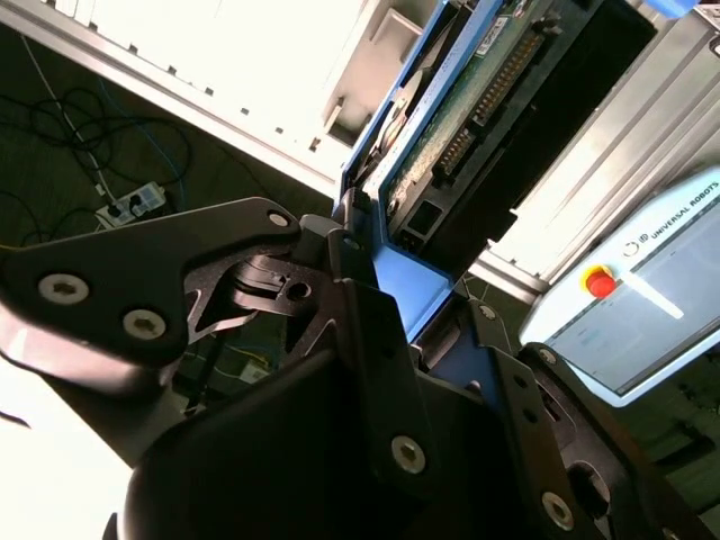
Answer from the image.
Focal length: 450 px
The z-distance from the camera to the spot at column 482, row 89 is 0.12 m.
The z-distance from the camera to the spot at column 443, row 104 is 0.15 m.
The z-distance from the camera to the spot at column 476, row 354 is 0.11 m.
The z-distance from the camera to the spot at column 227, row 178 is 1.38 m.
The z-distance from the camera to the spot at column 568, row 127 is 0.11 m.
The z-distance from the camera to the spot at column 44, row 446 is 0.07 m.
